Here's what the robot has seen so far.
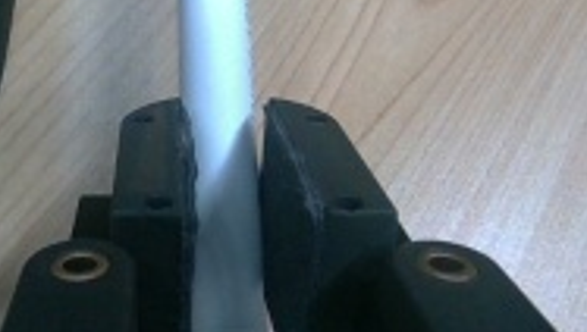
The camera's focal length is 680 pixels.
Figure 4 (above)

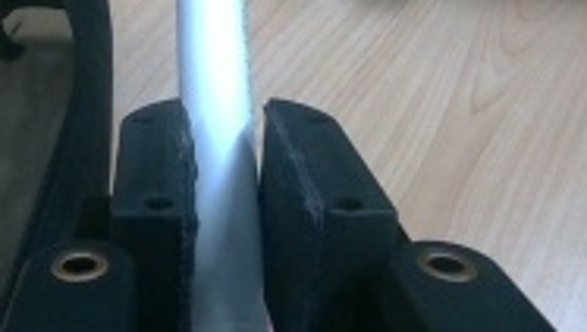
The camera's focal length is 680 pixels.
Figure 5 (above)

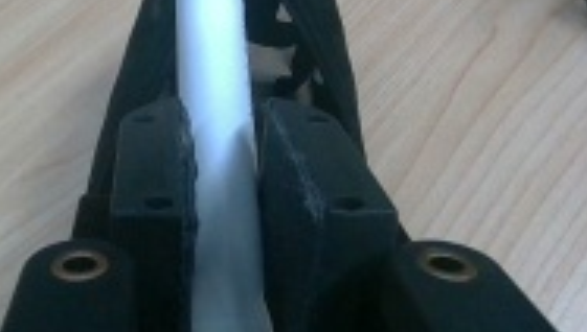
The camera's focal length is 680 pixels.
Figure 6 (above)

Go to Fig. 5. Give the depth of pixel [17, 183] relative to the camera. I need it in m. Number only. 0.285
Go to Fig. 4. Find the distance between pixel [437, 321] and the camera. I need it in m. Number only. 0.069
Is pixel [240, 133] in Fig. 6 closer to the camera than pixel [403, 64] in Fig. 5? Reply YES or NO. YES
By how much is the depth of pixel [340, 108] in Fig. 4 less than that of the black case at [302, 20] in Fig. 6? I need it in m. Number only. 0.044
